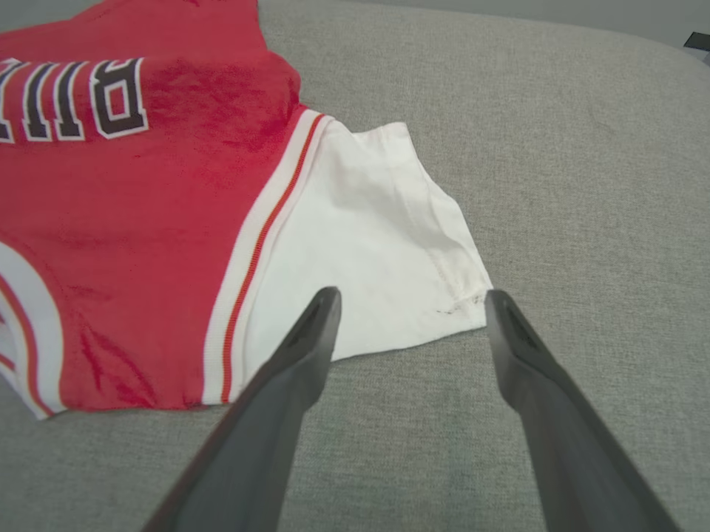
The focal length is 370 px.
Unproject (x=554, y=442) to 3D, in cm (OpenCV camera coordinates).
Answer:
(3.7, 3.3, 6.3)

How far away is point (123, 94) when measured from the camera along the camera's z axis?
0.196 meters

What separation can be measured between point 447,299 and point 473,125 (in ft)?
0.410

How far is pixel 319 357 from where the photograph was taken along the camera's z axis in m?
0.086

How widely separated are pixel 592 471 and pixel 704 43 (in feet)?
2.012

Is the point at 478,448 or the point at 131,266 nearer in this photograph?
the point at 478,448

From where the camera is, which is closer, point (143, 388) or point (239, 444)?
point (239, 444)

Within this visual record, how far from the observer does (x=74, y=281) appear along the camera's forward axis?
186 mm

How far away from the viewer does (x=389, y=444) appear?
5.99 inches

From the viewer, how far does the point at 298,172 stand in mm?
202

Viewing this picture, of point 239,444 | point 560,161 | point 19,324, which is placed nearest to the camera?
point 239,444

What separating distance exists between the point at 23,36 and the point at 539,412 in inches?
16.13

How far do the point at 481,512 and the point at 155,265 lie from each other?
184 millimetres

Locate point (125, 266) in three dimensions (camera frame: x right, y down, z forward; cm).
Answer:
(-11.0, 0.0, 18.7)

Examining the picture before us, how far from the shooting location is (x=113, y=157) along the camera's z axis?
20.7cm

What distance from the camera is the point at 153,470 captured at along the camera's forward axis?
0.513 feet

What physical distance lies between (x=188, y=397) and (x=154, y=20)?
0.280 m

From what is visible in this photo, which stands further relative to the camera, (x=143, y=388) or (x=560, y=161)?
(x=560, y=161)

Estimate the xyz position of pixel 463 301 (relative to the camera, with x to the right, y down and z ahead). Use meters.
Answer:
(0.053, 0.018, 0.172)

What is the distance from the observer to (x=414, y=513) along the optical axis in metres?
0.142

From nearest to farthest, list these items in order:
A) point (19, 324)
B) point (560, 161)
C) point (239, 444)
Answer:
point (239, 444)
point (19, 324)
point (560, 161)

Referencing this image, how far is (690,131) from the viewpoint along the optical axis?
0.227 metres

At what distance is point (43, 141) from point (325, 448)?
0.712 ft
